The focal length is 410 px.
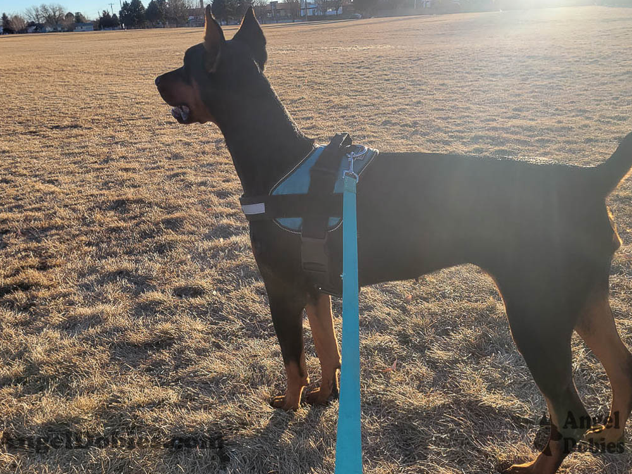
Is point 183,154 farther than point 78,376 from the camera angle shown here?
Yes

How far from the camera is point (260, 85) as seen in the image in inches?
93.9

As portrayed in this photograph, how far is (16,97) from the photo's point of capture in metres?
15.5

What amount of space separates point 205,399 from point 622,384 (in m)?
2.49

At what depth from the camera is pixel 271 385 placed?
2.93 meters

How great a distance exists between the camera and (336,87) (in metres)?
14.8

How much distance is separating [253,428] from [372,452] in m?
0.75

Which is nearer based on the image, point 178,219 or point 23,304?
point 23,304

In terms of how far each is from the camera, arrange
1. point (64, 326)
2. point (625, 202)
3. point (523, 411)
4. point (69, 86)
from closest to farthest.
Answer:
point (523, 411)
point (64, 326)
point (625, 202)
point (69, 86)

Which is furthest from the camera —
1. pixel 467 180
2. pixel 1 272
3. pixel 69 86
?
pixel 69 86

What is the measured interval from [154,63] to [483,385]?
86.1 ft

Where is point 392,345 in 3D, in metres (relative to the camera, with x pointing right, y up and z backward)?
(0.59, -0.84, -3.21)

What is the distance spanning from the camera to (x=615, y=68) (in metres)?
14.5

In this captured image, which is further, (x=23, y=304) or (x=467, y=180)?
(x=23, y=304)

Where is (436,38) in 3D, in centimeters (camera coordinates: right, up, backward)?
(870, 1430, -2990)

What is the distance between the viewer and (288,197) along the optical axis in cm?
221

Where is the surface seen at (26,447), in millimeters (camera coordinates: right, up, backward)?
(-1739, -1260, -2479)

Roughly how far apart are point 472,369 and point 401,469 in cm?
96

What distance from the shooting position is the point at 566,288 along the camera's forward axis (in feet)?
6.24

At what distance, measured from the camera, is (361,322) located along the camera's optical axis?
353 centimetres

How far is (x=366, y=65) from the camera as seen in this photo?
19680 millimetres

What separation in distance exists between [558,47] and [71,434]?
24643 millimetres

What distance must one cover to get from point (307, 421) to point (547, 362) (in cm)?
146
